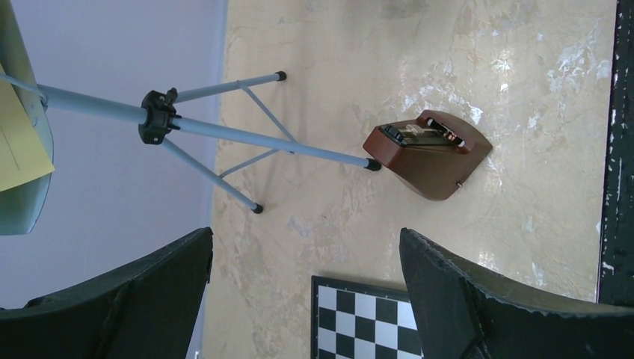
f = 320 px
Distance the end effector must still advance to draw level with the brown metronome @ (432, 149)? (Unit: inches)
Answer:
7 in in the pointing direction.
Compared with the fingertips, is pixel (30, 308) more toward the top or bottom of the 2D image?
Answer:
Pixel (30, 308) is closer to the bottom edge than the fingertips.
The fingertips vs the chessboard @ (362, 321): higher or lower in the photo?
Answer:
In the photo, the fingertips appear higher than the chessboard @ (362, 321).
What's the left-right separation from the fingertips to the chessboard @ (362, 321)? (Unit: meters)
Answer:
It comes to 0.07 m to the right.
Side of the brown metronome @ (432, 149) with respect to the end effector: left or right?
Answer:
My answer: right.
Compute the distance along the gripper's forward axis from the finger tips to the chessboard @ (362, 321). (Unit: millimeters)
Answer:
92 mm forward.
